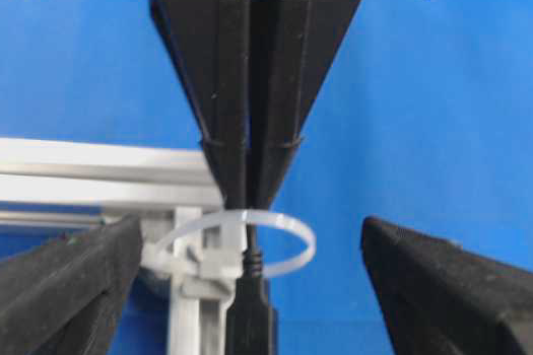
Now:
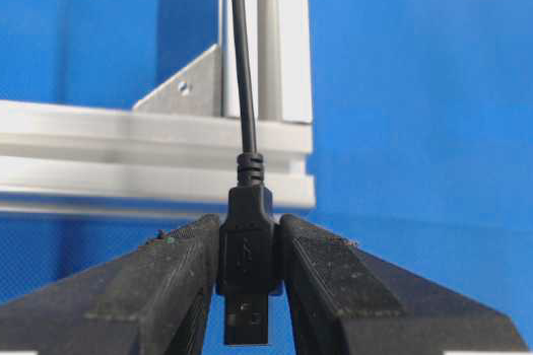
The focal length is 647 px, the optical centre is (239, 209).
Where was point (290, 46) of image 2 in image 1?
out of view
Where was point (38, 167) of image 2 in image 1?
out of view
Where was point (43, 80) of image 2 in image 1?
out of view
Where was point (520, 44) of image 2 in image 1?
out of view
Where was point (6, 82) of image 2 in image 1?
out of view
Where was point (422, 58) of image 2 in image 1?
out of view
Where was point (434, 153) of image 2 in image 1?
out of view
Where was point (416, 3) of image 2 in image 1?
out of view
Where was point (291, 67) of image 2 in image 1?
out of view
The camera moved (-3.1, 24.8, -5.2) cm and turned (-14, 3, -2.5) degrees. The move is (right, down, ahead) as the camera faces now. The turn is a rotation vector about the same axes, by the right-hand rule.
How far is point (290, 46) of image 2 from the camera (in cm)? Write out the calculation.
Same point in image 1: out of view, so can't triangulate
Depth ≈ 23.1 cm
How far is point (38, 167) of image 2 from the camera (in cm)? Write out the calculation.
Same point in image 1: out of view, so can't triangulate
Depth ≈ 19.8 cm
